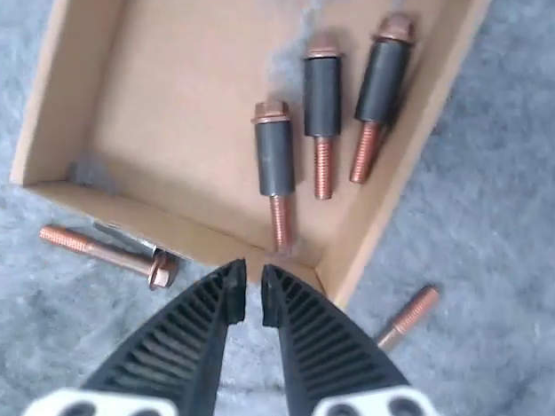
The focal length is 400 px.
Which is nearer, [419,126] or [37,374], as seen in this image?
[419,126]

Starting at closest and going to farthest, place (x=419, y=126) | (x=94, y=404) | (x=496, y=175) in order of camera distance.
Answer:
(x=94, y=404) < (x=419, y=126) < (x=496, y=175)

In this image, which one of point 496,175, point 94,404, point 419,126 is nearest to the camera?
point 94,404

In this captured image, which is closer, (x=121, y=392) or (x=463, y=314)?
(x=121, y=392)

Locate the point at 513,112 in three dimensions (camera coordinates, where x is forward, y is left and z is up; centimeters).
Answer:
(19.0, -11.3, 4.6)

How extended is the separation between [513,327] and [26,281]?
0.27 meters

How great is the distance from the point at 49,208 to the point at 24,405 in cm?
12.3

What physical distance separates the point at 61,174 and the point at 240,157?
92 millimetres

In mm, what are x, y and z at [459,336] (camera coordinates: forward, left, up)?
(213, -98, -69)

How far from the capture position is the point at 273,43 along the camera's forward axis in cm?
19.2

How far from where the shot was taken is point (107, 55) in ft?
0.63

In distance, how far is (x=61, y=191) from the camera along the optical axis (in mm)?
201

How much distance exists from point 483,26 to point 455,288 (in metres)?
0.13

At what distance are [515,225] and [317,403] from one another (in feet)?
0.55

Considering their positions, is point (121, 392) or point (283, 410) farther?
point (283, 410)

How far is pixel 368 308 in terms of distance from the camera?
0.21m

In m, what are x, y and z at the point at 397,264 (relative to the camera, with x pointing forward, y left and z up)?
(0.208, -0.063, -0.030)

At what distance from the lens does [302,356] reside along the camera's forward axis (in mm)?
93

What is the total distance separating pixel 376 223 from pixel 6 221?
19.5 centimetres

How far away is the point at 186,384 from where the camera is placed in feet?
0.27

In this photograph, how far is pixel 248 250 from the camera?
206mm

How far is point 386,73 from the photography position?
173mm

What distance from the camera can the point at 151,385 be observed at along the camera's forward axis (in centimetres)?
8.1
